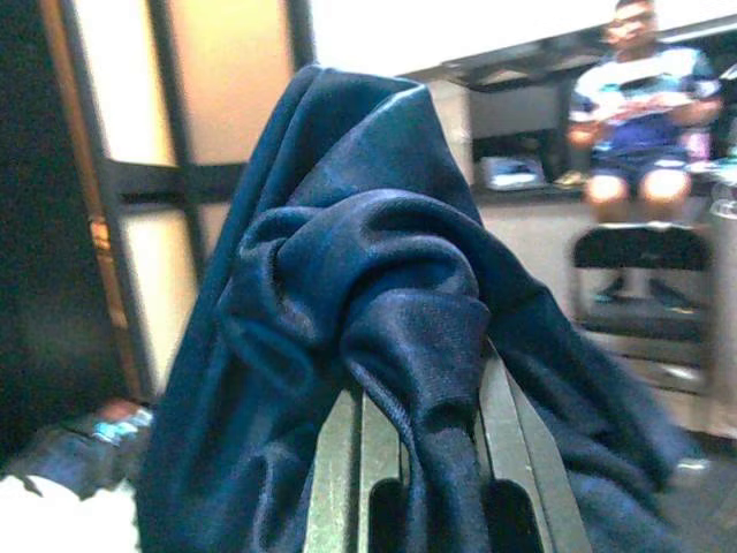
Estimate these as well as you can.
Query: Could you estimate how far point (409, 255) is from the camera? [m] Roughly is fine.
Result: I'd estimate 0.08 m.
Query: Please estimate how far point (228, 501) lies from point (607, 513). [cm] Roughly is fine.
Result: Somewhere around 8 cm.
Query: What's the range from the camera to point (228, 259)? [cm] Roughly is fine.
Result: That's 11 cm.
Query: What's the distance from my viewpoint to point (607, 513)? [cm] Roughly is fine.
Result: Point (607, 513) sits about 9 cm away.
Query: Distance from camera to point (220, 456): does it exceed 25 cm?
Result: No
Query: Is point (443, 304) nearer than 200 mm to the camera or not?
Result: Yes
